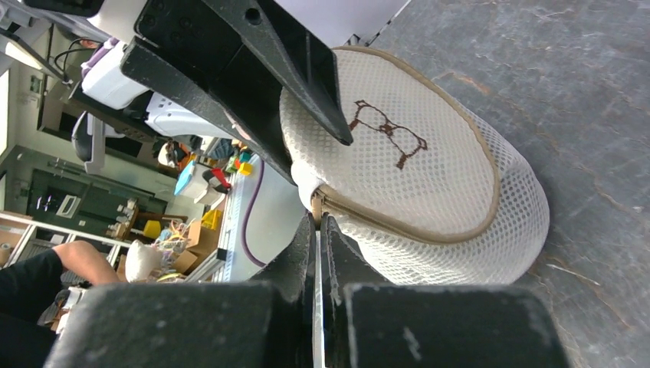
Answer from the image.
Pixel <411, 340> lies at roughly 3cm from the camera.
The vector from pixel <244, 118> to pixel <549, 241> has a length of 24cm.
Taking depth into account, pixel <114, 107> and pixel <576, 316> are 56cm apart.
